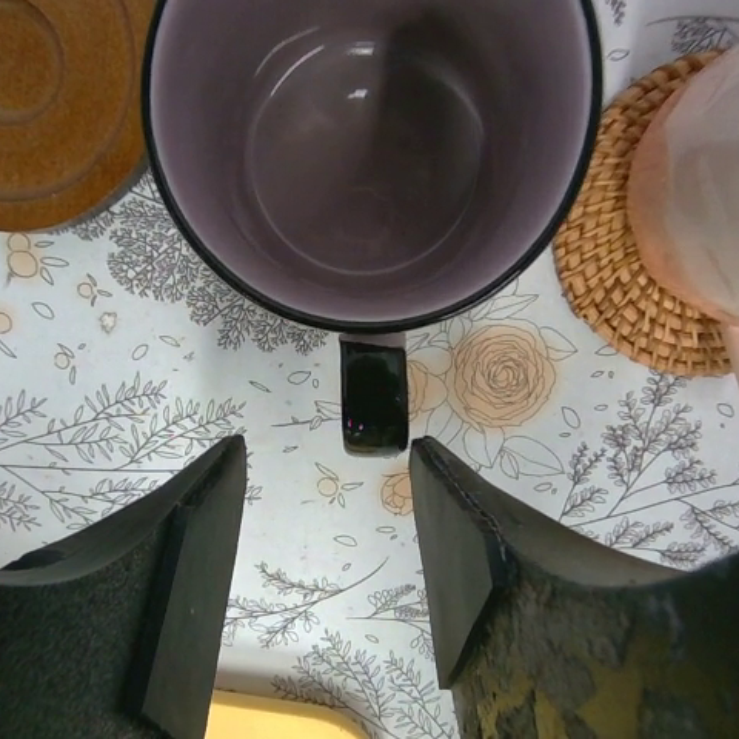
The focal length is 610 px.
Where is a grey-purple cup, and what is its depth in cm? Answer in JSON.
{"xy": [367, 160], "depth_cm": 19.5}
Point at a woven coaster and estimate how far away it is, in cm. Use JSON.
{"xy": [648, 324], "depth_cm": 20.9}
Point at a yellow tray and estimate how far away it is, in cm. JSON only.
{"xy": [237, 716], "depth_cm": 25.0}
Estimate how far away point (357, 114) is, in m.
0.192
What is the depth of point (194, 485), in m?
0.108
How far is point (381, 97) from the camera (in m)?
0.191
